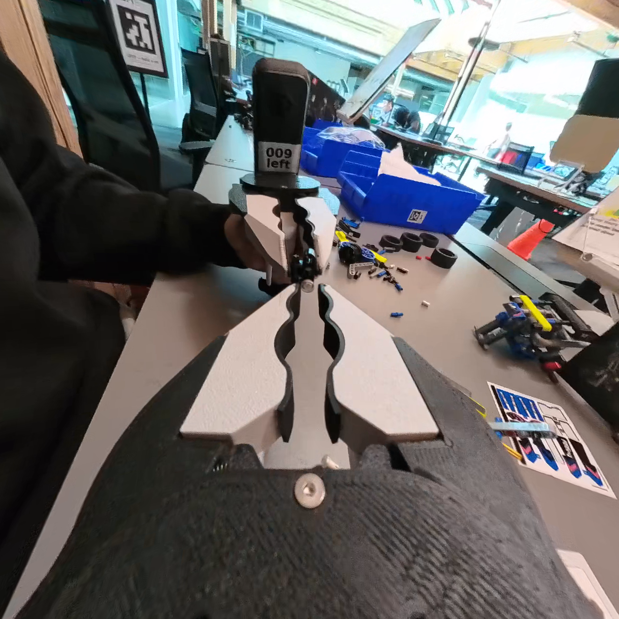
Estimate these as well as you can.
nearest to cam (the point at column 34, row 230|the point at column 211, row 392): the point at column 211, row 392
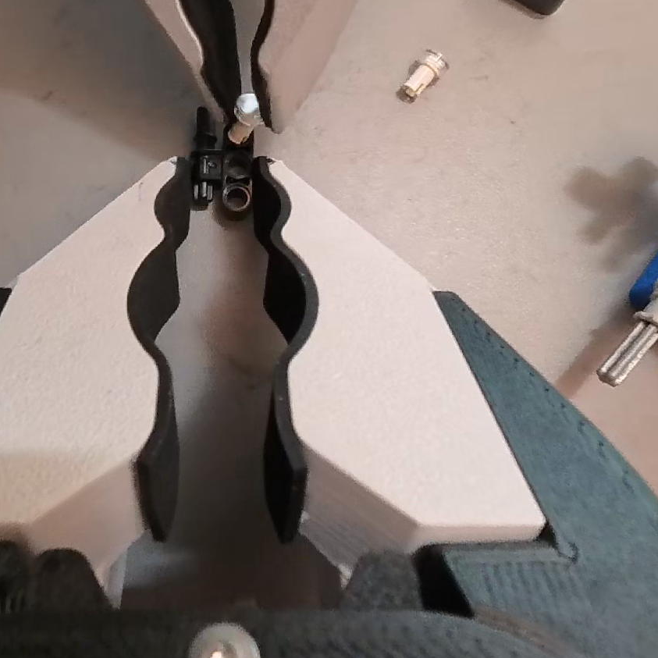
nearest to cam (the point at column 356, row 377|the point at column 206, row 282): the point at column 356, row 377
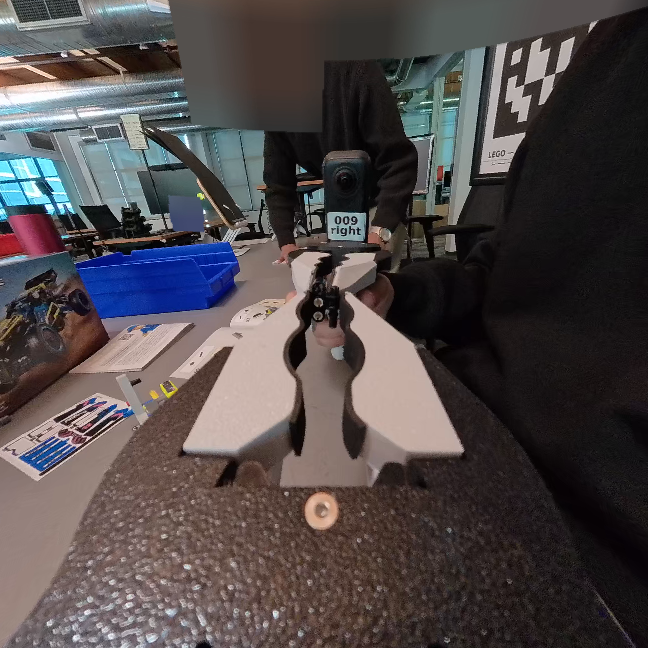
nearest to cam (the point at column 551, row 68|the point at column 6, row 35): the point at column 551, row 68
